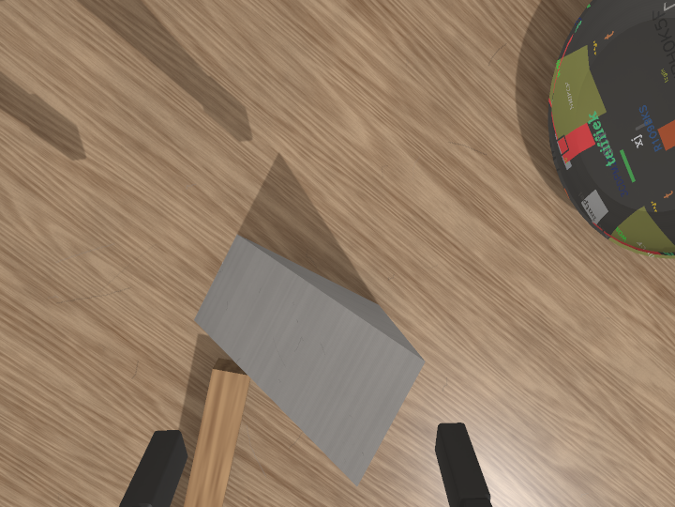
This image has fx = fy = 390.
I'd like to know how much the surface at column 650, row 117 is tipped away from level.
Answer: 0 deg
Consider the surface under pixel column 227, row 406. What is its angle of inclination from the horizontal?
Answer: 0 deg
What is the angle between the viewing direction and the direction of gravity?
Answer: 9 deg
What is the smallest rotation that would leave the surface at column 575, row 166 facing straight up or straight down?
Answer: 26 deg
